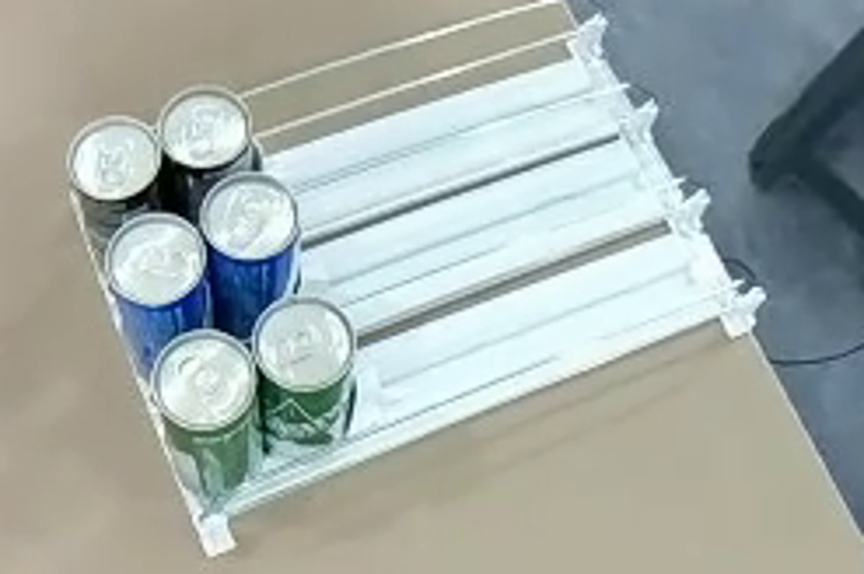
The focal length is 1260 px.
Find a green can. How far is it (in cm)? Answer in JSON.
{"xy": [208, 372], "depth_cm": 60.0}
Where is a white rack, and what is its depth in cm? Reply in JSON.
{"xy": [501, 229], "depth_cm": 81.5}
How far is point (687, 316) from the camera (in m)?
0.818
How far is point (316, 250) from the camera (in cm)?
78.3
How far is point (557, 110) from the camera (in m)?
0.856
